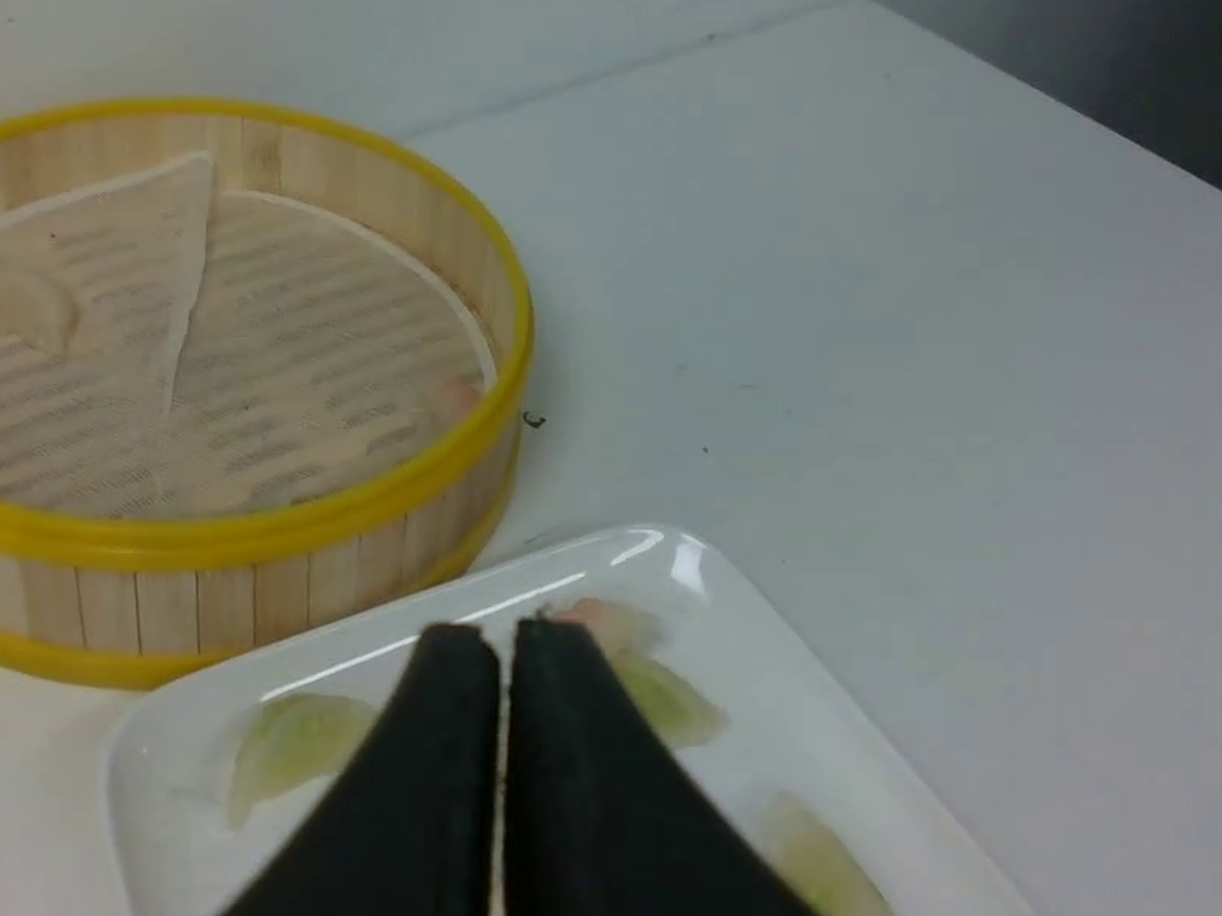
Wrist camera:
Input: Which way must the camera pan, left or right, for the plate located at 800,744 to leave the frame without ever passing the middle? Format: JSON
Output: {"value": "left"}
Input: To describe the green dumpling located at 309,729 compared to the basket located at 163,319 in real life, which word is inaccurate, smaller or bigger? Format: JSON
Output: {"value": "bigger"}
